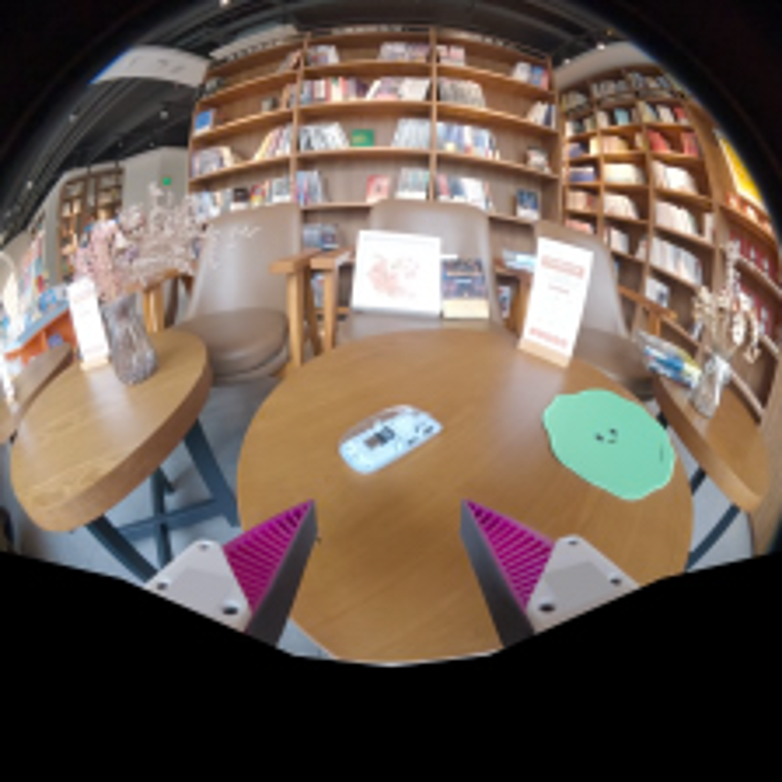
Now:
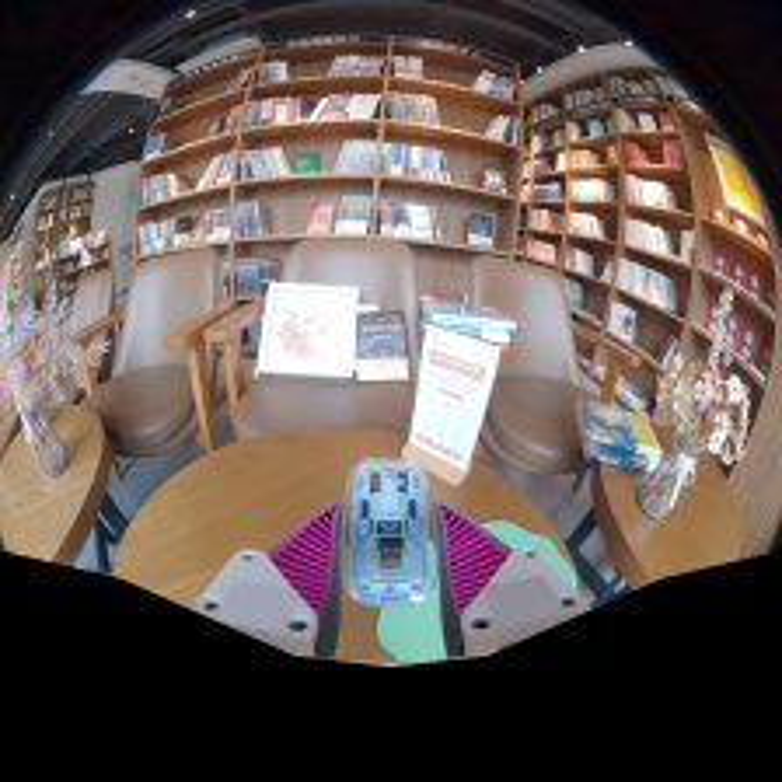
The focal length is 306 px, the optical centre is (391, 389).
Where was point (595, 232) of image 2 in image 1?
[628, 212]
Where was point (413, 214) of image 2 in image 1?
[468, 188]
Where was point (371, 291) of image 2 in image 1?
[450, 243]
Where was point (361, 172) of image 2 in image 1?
[417, 148]
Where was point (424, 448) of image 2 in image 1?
[535, 340]
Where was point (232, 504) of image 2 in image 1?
[385, 372]
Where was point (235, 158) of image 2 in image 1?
[294, 132]
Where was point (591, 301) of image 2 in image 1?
[627, 278]
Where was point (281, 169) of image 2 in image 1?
[339, 143]
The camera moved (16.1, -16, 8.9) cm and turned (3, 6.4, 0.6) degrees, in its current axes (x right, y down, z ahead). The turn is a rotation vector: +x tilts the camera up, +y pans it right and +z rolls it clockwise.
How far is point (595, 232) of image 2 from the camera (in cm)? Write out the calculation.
Same point in image 1: (628, 212)
Lens distortion: too large to triangulate
Depth ~ 193.4 cm
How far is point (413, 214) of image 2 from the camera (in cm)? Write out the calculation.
Same point in image 1: (468, 188)
Lens distortion: too large to triangulate
Depth ~ 159.3 cm
